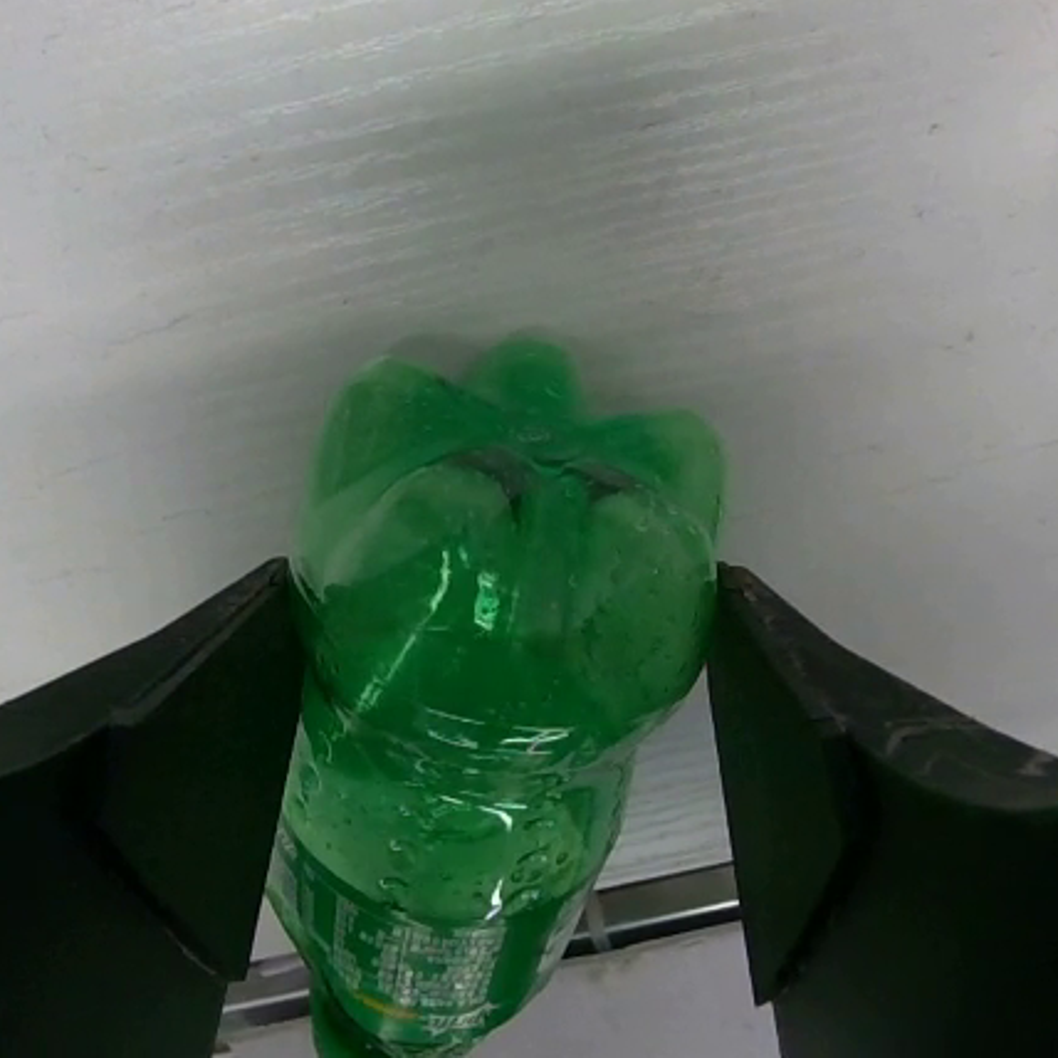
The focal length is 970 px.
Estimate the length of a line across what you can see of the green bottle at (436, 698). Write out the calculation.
True size ≈ 4.7 cm
Edge pixels: (307, 687), (661, 719)
Size in pixels = √((661 − 307)² + (719 − 687)²) = 355 px
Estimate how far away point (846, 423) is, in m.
0.168
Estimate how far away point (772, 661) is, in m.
0.104
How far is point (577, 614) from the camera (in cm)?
11.6
